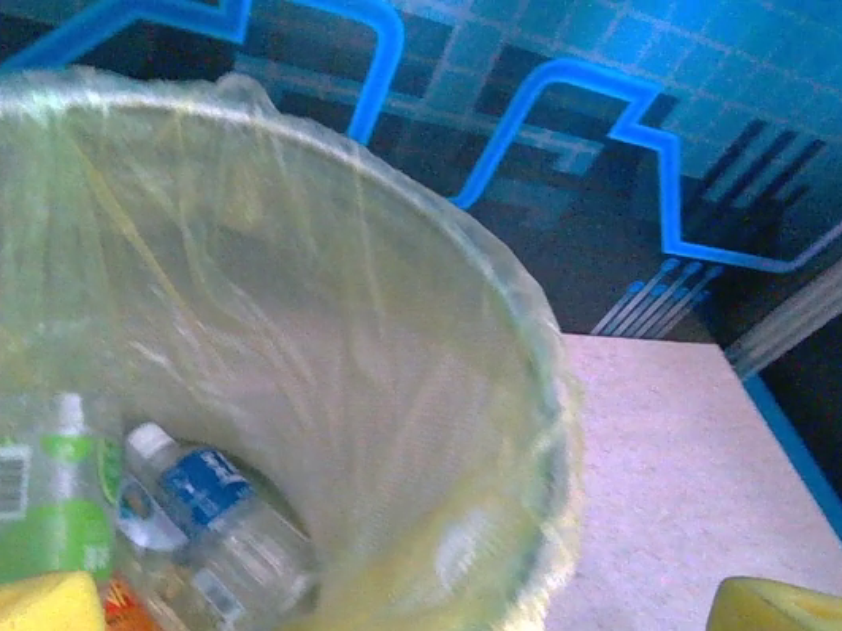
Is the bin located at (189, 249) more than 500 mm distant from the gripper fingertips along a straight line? No.
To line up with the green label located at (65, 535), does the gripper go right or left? Left.
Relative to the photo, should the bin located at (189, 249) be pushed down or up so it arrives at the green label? Down.
